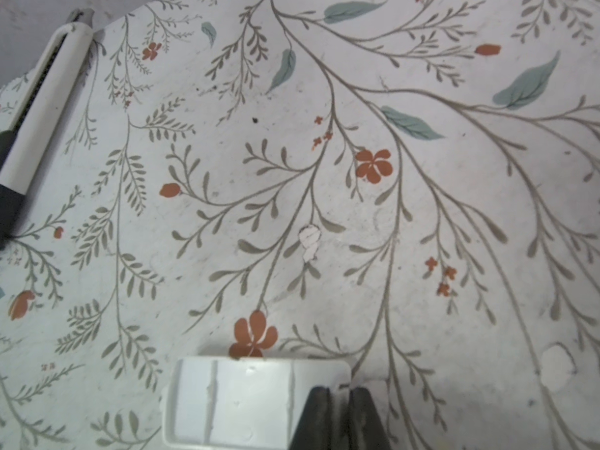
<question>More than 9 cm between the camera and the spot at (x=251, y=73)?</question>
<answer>Yes</answer>
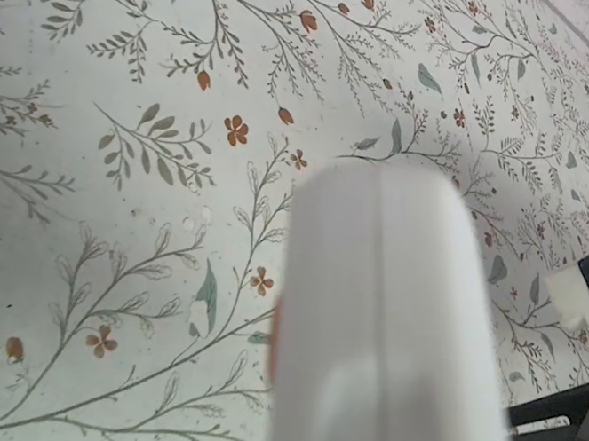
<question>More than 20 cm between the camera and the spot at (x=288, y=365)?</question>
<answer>No</answer>
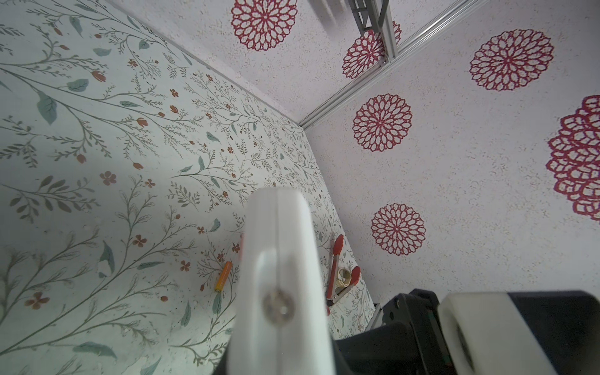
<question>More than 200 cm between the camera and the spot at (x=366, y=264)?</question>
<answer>No</answer>
